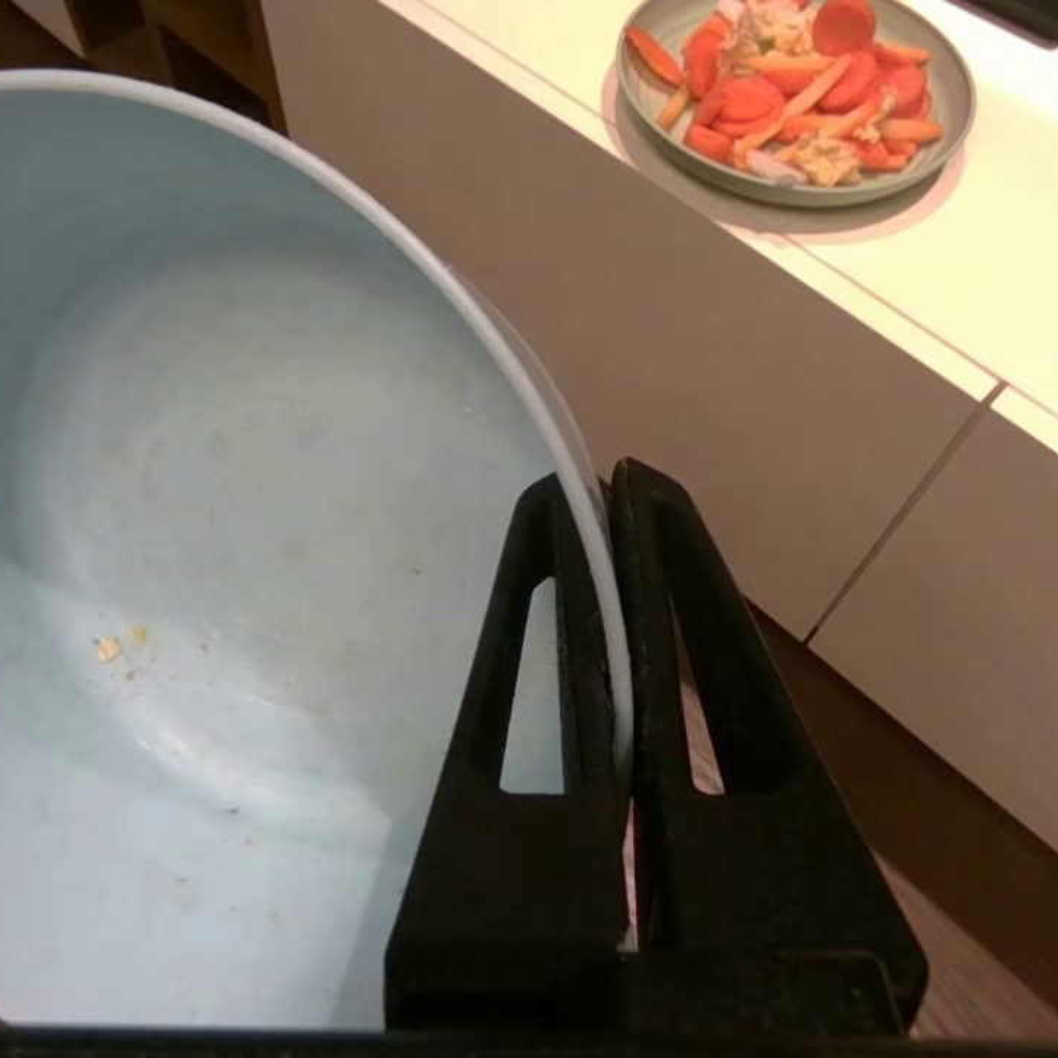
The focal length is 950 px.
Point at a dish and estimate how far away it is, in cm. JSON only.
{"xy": [798, 97], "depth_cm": 51.3}
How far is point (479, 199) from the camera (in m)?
0.648
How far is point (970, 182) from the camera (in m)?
0.521
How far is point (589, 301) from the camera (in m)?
0.630
